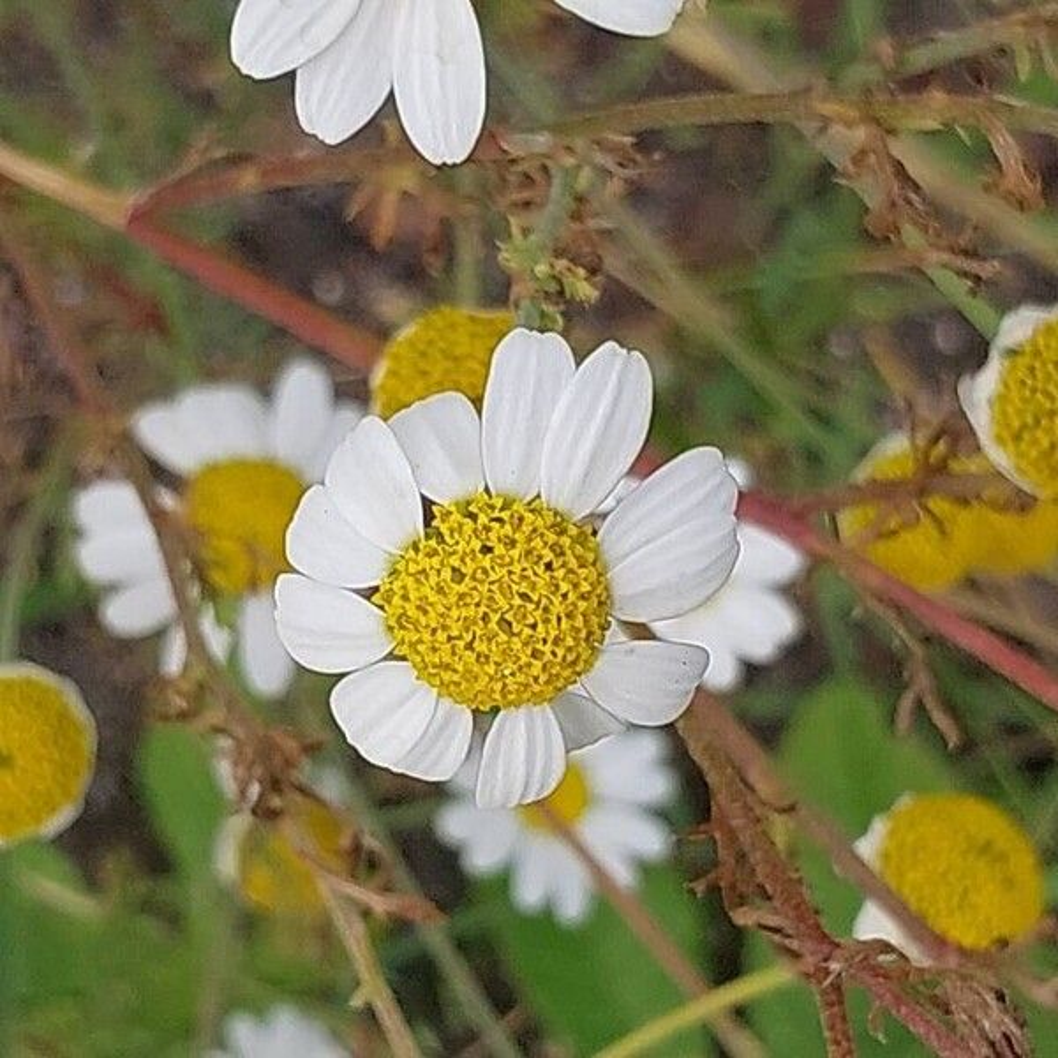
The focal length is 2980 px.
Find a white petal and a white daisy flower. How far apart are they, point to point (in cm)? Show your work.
White petal: at (596, 431), depth ≈ 11.7 cm
White daisy flower: at (506, 570), depth ≈ 11.7 cm
Difference in the image plane ≈ 0.7 cm
Depth difference = 11.7 − 11.7 = 0.0 cm
Straight-line distance = √(difference in the image plane² + depth difference²) = √(0.7² + 0.0²) = 0.7 cm
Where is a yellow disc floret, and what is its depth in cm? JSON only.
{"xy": [498, 602], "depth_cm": 11.7}
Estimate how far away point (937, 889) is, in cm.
13.4
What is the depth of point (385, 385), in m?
0.130
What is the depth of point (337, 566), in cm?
11.9
